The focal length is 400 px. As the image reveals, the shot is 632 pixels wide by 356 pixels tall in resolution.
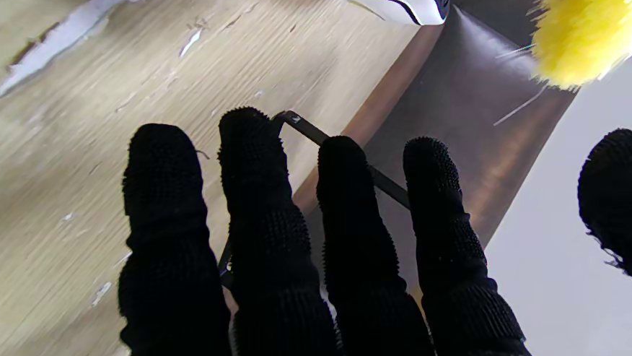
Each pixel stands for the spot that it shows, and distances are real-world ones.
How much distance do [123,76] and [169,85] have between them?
0.024 meters

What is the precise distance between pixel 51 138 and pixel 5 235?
4.0cm

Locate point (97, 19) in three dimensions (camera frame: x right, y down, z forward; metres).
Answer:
(-0.065, -0.048, 0.125)

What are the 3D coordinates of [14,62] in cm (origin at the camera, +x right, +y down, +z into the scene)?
(-8.0, -3.1, 11.4)

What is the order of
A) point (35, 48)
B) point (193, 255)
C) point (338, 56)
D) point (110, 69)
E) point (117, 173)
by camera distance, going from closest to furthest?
point (193, 255), point (35, 48), point (110, 69), point (117, 173), point (338, 56)

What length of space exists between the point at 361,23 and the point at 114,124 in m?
0.217

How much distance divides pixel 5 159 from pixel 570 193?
1.618 feet

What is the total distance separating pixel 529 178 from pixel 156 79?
0.425 m

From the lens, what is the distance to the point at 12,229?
0.505 ft

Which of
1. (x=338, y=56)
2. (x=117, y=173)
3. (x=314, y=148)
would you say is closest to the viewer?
(x=117, y=173)

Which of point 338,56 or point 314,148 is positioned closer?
point 338,56

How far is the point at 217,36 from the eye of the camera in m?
0.176

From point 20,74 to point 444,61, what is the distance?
457 mm

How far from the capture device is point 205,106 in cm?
20.6

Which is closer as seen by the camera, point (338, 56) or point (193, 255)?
point (193, 255)

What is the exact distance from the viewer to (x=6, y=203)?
14.4 centimetres

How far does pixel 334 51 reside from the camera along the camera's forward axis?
30.3 cm

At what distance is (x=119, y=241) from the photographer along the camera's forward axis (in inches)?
8.75

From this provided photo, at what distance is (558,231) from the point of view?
16.77 inches

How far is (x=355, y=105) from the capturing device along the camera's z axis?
1.499 ft

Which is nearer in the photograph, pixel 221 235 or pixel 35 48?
pixel 35 48

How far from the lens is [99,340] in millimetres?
279

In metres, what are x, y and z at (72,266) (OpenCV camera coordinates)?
(-0.111, 0.040, 0.201)
